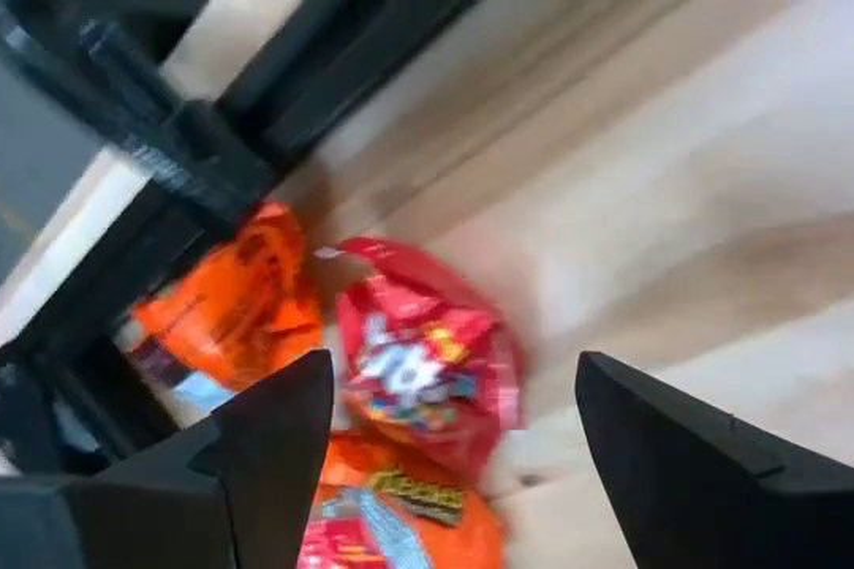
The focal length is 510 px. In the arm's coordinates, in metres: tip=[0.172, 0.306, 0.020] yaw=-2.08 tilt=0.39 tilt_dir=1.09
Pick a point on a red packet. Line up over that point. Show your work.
Red packet: at (427, 364)
Spot straight below the gripper: (466, 370)
Error right in the image ≈ -0.008 m
Error up in the image ≈ 0.002 m
Image right, in the arm's axes = (cos(yaw), sin(yaw)) = (cos(-2.08), sin(-2.08)) = (-0.487, -0.873)
Image up, in the arm's axes = (-sin(yaw), cos(yaw)) = (0.873, -0.487)
Move = error right * image right + error up * image up = -0.008 * (-0.487, -0.873) + 0.002 * (0.873, -0.487) = (0.006, 0.006) m
New position = tip + move = (0.172, 0.306) + (0.006, 0.006) = (0.178, 0.312) m
Distance to move = sqrt(0.006^2 + 0.006^2) = 0.008 m
Lined up before the move (within 0.02 m)? 0.008 < 0.02, so yes
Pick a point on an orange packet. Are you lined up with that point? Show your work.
Orange packet: at (230, 316)
Spot straight below the gripper: (466, 370)
Error right in the image ≈ -0.057 m
Error up in the image ≈ 0.007 m
Image right, in the arm's axes = (cos(yaw), sin(yaw)) = (cos(-2.08), sin(-2.08)) = (-0.487, -0.873)
Image up, in the arm's axes = (-sin(yaw), cos(yaw)) = (0.873, -0.487)
Move = error right * image right + error up * image up = -0.057 * (-0.487, -0.873) + 0.007 * (0.873, -0.487) = (0.034, 0.046) m
New position = tip + move = (0.172, 0.306) + (0.034, 0.046) = (0.206, 0.352) m
Distance to move = sqrt(0.034^2 + 0.046^2) = 0.057 m
Lined up (within 0.02 m)? 0.057 >= 0.02, so no
